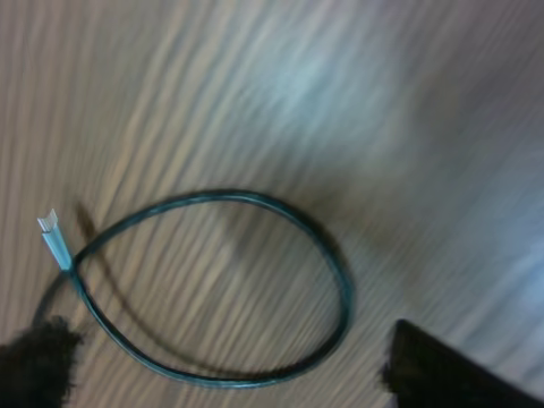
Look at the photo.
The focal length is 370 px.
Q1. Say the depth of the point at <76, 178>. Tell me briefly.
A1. Approximately 182 mm.

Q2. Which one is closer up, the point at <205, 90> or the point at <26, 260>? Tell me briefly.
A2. the point at <205, 90>

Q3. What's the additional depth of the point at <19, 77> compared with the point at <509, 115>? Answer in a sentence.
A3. The point at <19, 77> sits 46 mm further back.

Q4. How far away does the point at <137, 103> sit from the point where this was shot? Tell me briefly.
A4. About 162 mm from the camera.

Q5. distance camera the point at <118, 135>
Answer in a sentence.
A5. The point at <118, 135> sits about 169 mm away.

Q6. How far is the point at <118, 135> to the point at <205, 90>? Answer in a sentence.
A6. It's about 51 mm.

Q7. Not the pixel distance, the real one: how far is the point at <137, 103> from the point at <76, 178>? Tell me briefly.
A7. About 56 mm apart.

